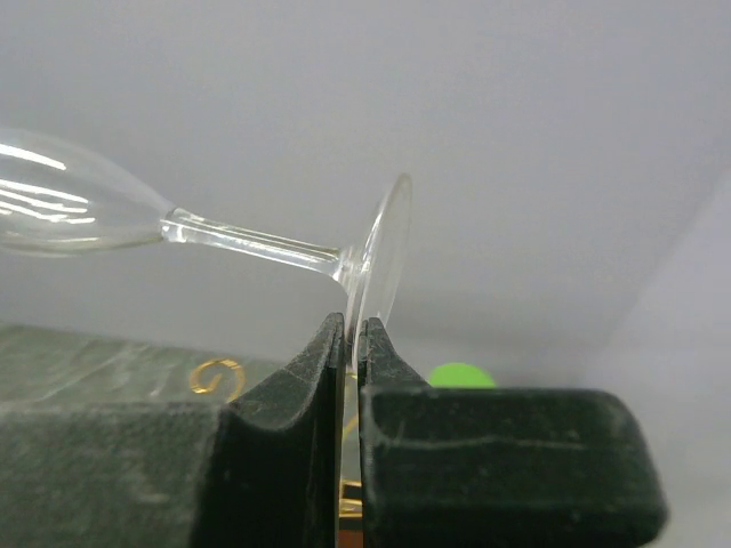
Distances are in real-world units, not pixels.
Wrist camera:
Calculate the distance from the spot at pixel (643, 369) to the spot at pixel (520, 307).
Between the spot at pixel (643, 369) and the spot at pixel (520, 307), the distance is 0.161 m.
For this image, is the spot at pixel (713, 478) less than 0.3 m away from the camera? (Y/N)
N.
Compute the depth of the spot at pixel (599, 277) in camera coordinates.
The depth at the spot at pixel (599, 277) is 0.549 m.
